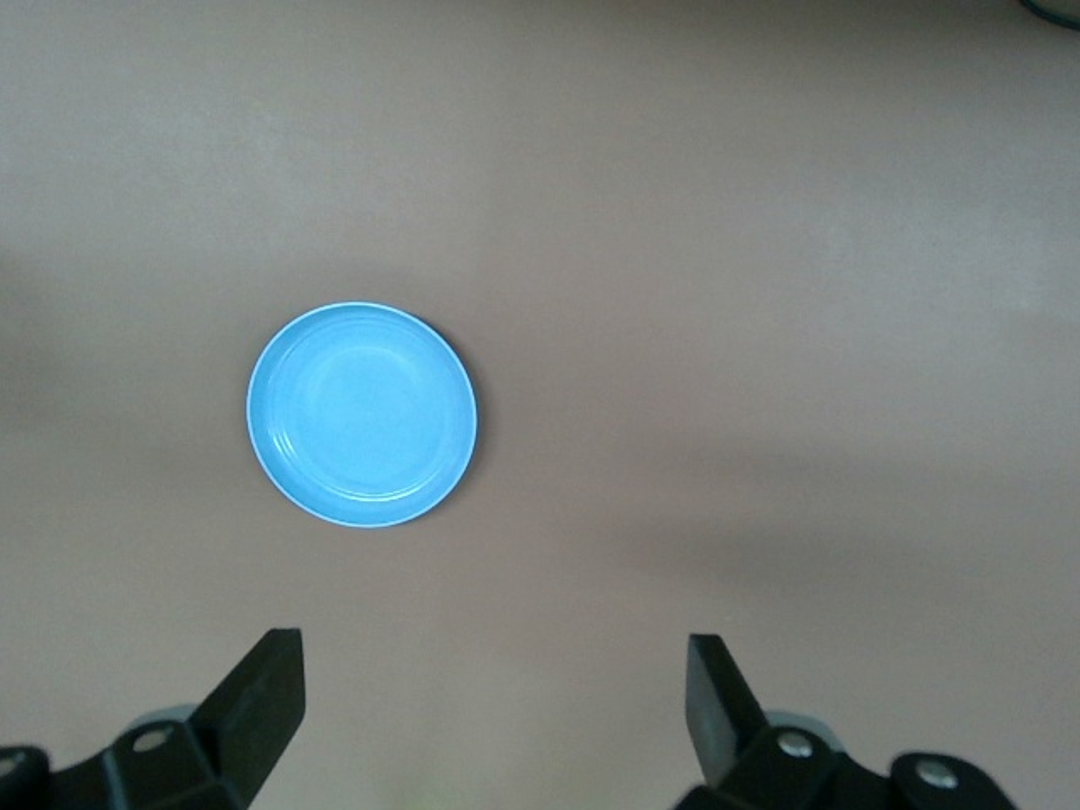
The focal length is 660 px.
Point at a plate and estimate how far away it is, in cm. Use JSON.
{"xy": [361, 400], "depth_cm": 57.4}
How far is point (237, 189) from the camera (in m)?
0.550
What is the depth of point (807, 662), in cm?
61.9
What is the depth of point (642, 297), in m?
0.564
